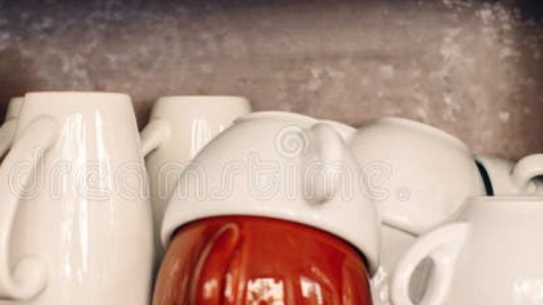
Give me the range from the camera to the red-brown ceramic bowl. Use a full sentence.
Along the camera's viewing axis, the red-brown ceramic bowl is 736 mm out.
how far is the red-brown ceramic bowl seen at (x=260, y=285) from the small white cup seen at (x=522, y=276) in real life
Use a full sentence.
The Euclidean distance from the small white cup seen at (x=522, y=276) to the red-brown ceramic bowl seen at (x=260, y=285) measures 130 mm.
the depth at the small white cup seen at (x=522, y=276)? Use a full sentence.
The distance between the lens and the small white cup seen at (x=522, y=276) is 750 mm.
